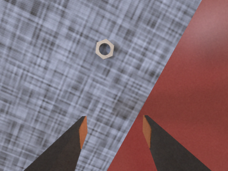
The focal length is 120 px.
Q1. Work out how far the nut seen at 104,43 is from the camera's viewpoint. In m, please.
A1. 0.133 metres or so.

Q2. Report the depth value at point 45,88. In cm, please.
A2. Maybe 15.0 centimetres.

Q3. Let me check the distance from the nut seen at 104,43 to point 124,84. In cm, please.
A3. The distance is about 5.4 centimetres.

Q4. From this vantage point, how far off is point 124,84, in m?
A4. The camera is 0.150 metres from point 124,84.

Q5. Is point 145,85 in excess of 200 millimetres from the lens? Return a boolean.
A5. False

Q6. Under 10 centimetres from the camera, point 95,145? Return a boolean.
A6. False

